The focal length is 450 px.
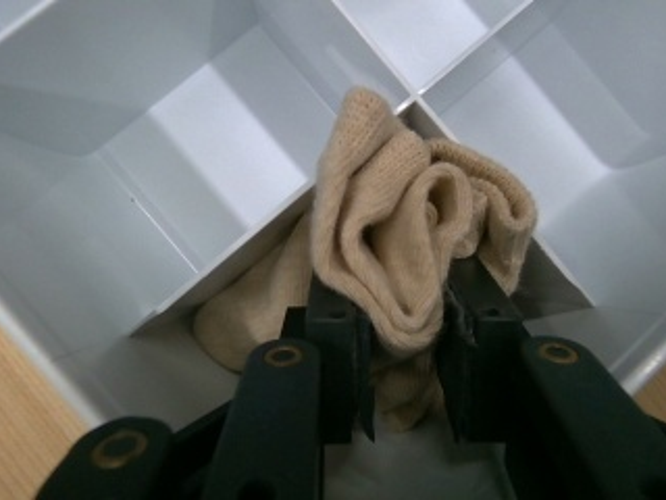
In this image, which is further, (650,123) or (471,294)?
(650,123)

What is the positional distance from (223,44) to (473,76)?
0.08 meters

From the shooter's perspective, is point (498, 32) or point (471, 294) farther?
point (498, 32)

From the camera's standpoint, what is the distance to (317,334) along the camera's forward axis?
0.07m

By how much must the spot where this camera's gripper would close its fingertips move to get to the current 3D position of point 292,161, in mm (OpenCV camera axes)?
(-27, -35, 36)

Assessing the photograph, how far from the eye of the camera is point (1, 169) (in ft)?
0.33

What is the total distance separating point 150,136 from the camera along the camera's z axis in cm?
14.7

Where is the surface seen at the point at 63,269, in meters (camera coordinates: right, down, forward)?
(-0.054, 0.004, 0.093)

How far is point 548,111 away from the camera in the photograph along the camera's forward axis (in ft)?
0.49

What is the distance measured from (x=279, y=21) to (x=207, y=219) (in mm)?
63

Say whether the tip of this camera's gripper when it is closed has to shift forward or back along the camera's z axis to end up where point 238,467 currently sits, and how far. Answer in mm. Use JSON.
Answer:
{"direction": "back", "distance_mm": 65}

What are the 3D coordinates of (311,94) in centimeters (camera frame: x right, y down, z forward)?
(-0.7, -5.1, 14.9)

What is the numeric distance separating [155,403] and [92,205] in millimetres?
77

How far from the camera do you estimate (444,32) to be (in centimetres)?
15.0

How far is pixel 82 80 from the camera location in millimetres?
116

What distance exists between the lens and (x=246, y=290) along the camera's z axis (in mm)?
103

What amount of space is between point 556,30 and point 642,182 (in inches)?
2.32

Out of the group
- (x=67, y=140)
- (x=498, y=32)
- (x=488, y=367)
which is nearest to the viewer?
(x=488, y=367)

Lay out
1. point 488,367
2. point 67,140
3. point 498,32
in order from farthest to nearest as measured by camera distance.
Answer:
1. point 67,140
2. point 498,32
3. point 488,367

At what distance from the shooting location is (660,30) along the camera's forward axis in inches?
4.85

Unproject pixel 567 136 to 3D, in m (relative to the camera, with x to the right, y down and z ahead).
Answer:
(0.080, -0.039, 0.150)

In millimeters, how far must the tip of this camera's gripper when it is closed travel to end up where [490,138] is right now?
70

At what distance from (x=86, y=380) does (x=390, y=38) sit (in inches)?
5.24

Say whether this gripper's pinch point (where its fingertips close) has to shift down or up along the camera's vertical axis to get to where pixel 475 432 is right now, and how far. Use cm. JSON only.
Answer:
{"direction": "down", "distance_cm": 2.3}

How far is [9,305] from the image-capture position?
6.9 centimetres

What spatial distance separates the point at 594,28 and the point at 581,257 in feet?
0.24
